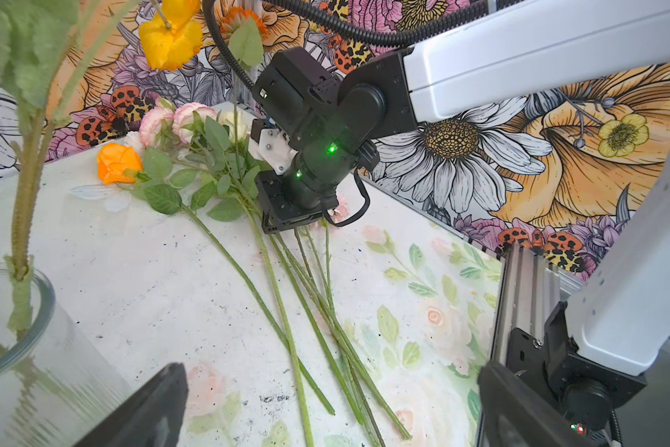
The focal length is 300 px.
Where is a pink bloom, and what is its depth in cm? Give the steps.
Pixel: (159, 114)
Opposite edges: (141, 139), (167, 109)
Size in the image = √((167 - 141)² + (139 - 109)²) = 40 px
True size ≈ 6.5 cm
Depth = focal length × true size / size in the image = 300 × 6.5 / 40 = 48.8 cm
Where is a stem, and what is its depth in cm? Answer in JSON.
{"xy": [185, 209], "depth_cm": 46.5}
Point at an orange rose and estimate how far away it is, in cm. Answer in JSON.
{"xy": [117, 157], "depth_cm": 45.7}
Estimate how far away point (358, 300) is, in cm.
43.6
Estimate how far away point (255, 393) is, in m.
0.325
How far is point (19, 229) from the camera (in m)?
0.145
